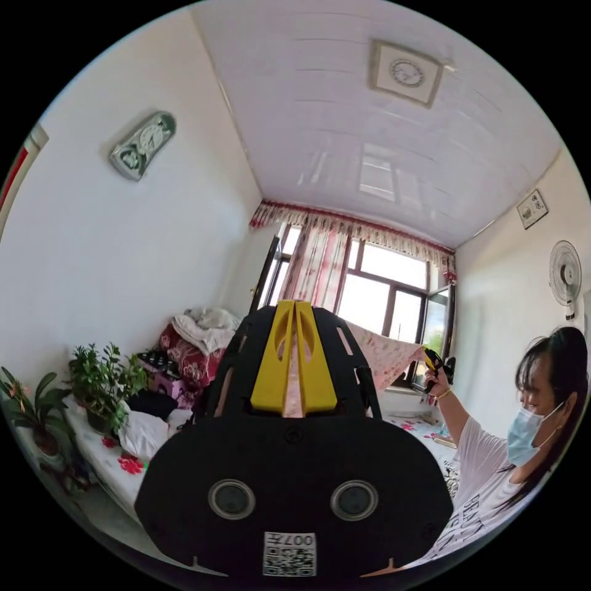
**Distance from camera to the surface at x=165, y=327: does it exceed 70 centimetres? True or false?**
true

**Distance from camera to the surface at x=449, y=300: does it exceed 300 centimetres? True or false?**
false

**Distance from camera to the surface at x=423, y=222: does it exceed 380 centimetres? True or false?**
false

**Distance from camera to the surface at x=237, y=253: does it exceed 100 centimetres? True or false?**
true

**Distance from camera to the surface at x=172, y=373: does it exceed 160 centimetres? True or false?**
false

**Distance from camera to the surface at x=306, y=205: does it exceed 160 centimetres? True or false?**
true

